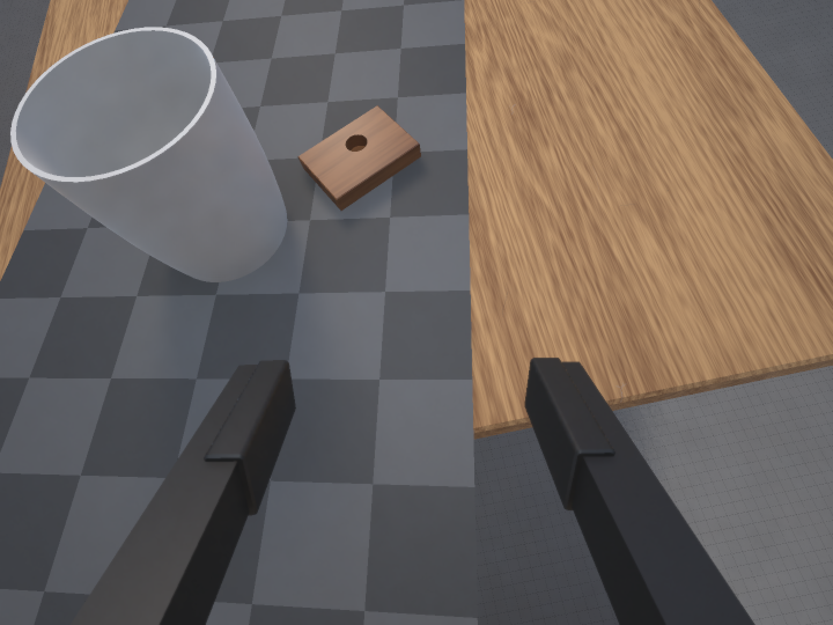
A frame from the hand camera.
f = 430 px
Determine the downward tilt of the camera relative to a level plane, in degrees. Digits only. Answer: 66
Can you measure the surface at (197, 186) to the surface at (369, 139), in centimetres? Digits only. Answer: 11.7
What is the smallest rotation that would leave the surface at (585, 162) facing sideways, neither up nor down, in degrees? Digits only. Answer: 90
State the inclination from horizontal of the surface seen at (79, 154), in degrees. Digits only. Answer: 88
